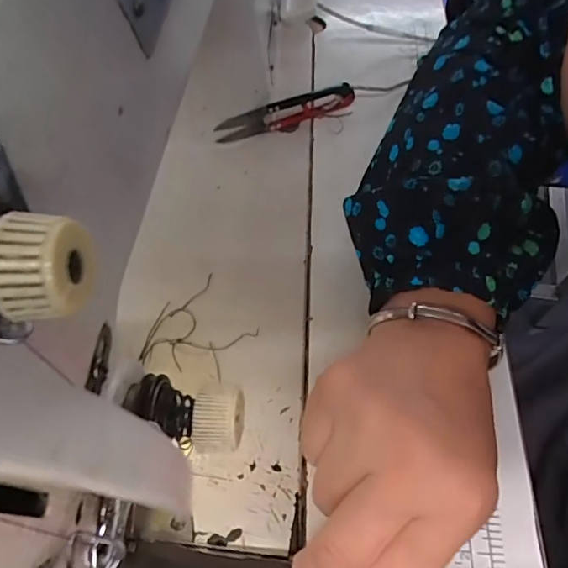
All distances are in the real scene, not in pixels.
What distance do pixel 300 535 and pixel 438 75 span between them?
0.265 metres

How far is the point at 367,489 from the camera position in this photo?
17.6 cm

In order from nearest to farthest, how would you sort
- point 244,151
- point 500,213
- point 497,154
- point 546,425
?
point 500,213 → point 497,154 → point 244,151 → point 546,425

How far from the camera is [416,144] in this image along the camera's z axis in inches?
10.89

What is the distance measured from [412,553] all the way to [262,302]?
0.532ft

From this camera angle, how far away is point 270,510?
0.804 ft

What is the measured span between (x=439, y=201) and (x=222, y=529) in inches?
7.60

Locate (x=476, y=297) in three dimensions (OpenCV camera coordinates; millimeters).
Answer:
(89, 6, 226)

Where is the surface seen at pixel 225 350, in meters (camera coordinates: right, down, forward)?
(-0.034, 0.039, 0.287)

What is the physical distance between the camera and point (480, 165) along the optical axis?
0.255 m

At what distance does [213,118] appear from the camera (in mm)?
338

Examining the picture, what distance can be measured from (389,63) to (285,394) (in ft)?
0.932

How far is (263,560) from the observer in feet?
0.745

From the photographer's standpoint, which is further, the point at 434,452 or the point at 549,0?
the point at 549,0

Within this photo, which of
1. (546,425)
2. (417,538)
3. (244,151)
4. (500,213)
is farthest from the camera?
(546,425)

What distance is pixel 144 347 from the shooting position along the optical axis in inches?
11.52

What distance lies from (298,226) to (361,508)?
0.187m

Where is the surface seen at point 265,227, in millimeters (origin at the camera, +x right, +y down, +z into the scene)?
(-12, -37, 320)

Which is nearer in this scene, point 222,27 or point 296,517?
point 296,517

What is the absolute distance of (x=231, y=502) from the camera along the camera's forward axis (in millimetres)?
249

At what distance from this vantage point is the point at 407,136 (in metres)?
0.283

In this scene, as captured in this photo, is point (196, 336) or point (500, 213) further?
point (196, 336)

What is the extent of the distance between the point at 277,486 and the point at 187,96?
25.1 centimetres
